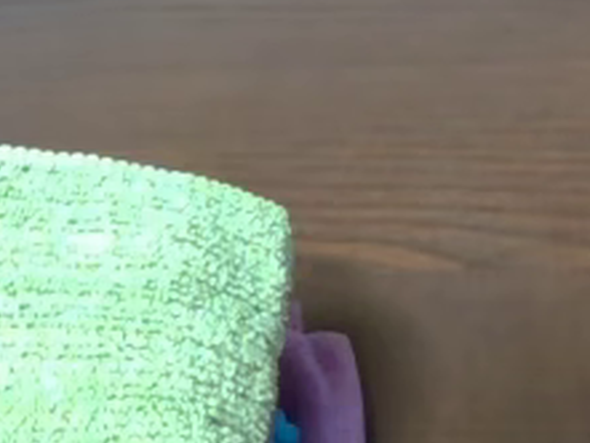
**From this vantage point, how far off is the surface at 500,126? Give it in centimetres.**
38.2

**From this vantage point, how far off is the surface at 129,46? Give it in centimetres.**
50.2

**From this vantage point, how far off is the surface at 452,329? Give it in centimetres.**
29.9

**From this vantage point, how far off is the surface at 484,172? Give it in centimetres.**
36.0

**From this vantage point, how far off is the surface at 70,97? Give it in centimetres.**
47.1

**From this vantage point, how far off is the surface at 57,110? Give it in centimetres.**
46.4

